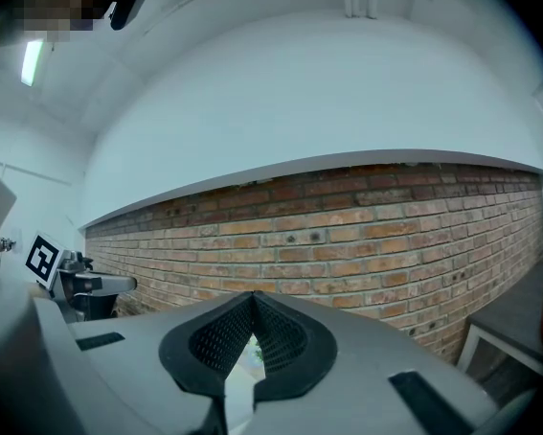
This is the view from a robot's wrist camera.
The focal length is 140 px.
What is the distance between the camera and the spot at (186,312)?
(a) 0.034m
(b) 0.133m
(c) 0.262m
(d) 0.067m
(d)
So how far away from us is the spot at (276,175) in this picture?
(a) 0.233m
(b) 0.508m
(b)
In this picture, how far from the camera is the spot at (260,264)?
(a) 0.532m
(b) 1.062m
(a)
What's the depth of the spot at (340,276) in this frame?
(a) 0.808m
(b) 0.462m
(b)
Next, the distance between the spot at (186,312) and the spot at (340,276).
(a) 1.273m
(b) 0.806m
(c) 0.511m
(c)
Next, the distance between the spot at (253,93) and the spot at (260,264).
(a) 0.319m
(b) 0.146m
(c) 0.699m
(c)
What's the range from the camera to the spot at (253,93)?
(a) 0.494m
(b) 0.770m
(a)
